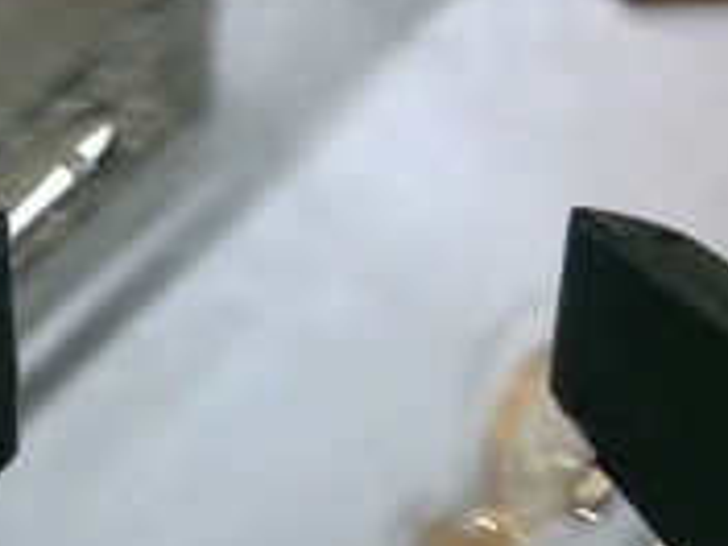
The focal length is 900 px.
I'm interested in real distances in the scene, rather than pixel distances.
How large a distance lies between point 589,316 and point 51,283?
0.134 metres

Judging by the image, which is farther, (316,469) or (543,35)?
(543,35)

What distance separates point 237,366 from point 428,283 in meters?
0.047

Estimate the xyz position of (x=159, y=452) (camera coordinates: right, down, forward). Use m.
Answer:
(-0.045, 0.039, 0.196)

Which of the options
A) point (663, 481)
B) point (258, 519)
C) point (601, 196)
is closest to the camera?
point (663, 481)

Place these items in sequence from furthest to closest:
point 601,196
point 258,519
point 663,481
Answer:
1. point 601,196
2. point 258,519
3. point 663,481

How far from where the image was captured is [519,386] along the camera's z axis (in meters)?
0.211

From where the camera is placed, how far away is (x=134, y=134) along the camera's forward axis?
0.176 m

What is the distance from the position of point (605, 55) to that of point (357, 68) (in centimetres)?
6.1

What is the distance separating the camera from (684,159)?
226 millimetres

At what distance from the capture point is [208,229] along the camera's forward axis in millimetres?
205

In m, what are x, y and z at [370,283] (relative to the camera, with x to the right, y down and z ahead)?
(0.001, 0.002, 0.209)

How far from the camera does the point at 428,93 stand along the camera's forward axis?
0.716 feet

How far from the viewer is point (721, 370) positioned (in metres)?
0.083

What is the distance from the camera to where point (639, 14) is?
0.230 m

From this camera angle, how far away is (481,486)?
0.206m

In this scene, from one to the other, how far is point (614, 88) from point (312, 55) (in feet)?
0.240

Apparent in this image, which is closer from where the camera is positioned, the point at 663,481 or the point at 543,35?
the point at 663,481

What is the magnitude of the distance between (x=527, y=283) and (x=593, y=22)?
0.068 meters

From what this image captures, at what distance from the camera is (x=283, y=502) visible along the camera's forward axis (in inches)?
7.82

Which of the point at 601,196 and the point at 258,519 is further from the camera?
the point at 601,196

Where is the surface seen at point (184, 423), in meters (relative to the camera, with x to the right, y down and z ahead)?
(-0.040, 0.033, 0.197)

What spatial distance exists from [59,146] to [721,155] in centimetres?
15.9
